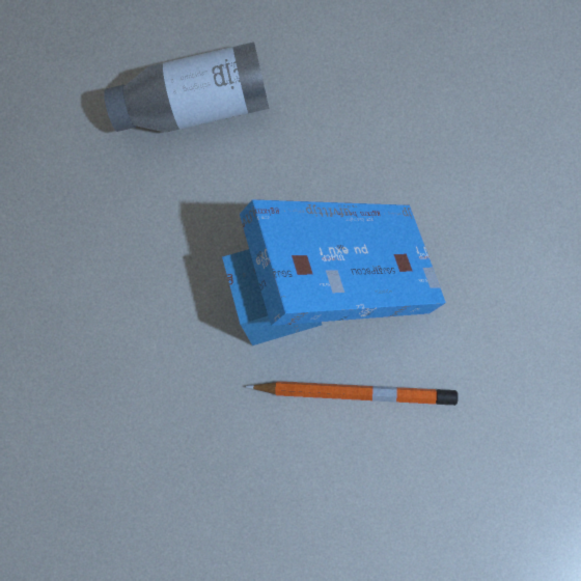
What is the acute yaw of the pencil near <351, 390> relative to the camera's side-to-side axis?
approx. 4 deg
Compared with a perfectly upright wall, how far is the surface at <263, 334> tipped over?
approx. 0 deg
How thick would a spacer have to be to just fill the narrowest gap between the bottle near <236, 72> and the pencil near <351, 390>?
approx. 18.6 cm
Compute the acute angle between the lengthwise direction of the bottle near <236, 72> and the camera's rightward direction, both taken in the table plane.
approx. 11 deg
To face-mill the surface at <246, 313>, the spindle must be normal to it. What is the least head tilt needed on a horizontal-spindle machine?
approx. 90 deg
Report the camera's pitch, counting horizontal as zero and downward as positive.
approx. 70 deg
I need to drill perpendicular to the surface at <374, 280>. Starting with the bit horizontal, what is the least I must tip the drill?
approx. 53 deg
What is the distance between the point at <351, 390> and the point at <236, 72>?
approx. 22.3 cm
